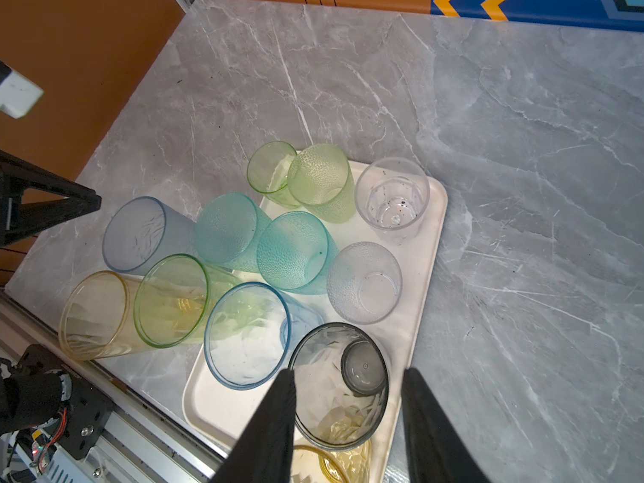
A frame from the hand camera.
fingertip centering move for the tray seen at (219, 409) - 169 mm left, 284 mm down
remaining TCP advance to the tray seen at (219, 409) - 167 mm
